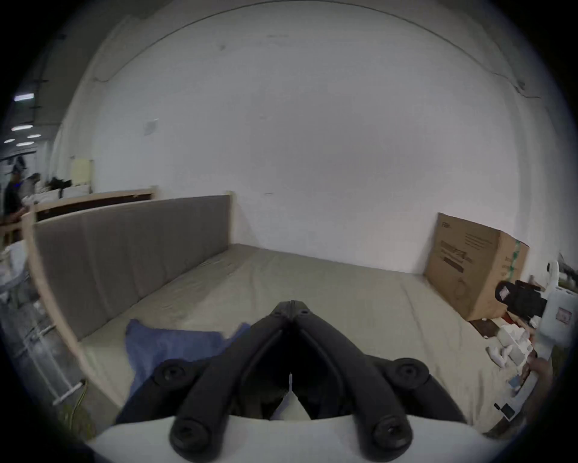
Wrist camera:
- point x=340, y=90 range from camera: 0.892 meters
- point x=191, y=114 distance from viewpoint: 1.076 meters
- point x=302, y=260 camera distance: 1.100 meters
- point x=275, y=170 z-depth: 1.093 meters
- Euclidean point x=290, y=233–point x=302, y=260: 0.204 meters
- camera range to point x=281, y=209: 1.145 meters
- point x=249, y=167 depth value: 1.115 meters
